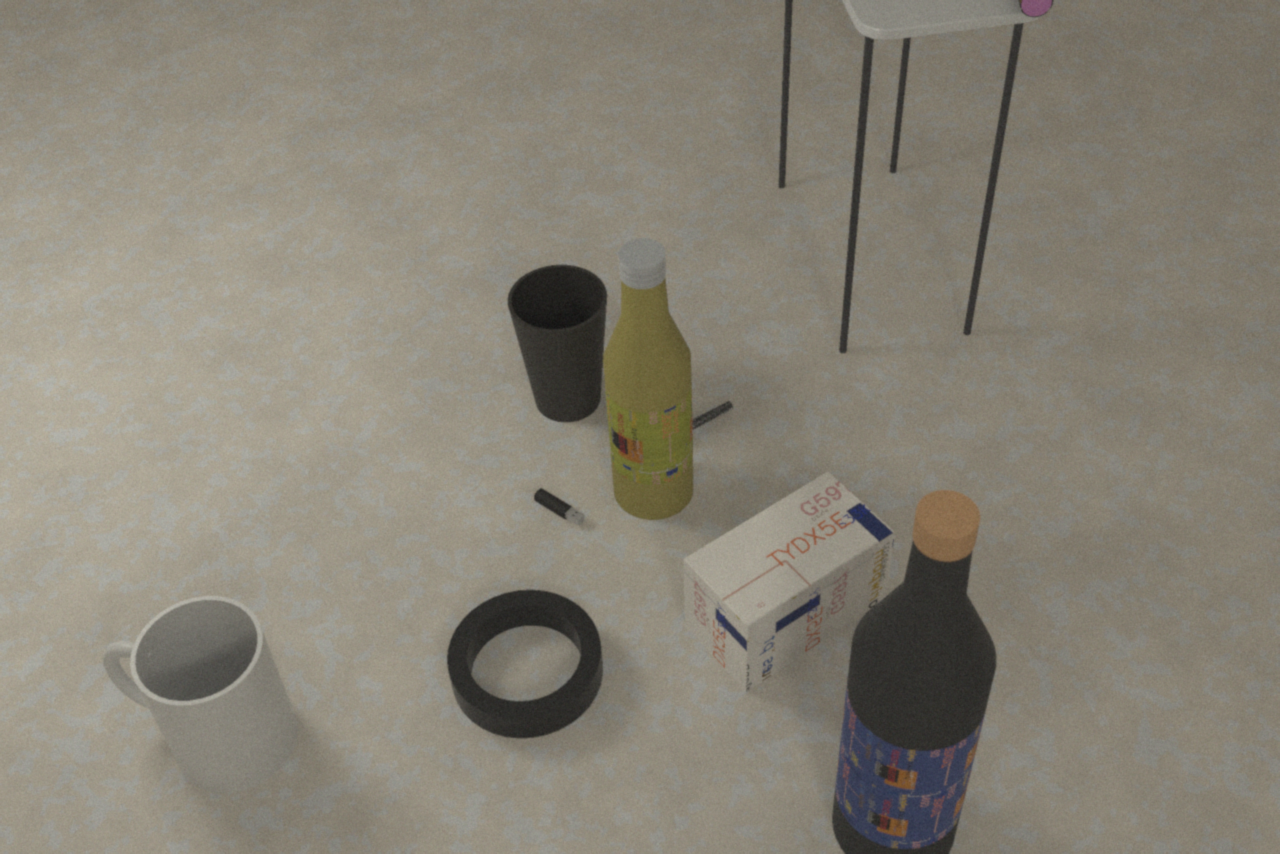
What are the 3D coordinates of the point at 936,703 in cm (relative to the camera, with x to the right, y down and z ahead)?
(15.1, 14.1, 76.1)

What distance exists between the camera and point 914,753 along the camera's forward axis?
79.2 cm

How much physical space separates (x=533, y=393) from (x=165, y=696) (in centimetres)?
36.2

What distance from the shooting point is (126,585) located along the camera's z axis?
42.31 inches

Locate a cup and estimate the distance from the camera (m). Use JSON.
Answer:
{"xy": [561, 352], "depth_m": 1.098}

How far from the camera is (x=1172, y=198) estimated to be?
4.338ft

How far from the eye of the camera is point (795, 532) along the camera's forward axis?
986 mm

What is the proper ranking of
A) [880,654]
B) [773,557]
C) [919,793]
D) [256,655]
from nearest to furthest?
[880,654], [919,793], [256,655], [773,557]

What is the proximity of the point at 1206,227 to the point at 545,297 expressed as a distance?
588mm

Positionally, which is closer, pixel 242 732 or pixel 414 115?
pixel 242 732

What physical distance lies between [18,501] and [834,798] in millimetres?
654

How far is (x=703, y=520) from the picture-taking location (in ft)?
3.591

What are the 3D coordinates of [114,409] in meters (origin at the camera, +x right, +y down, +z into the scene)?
(-0.421, -0.014, 1.196)

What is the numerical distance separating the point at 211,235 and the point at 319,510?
0.355 m

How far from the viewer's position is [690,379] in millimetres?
1021

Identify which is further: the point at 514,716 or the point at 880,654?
the point at 514,716

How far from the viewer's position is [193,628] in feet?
3.117

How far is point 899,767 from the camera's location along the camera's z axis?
80.6cm
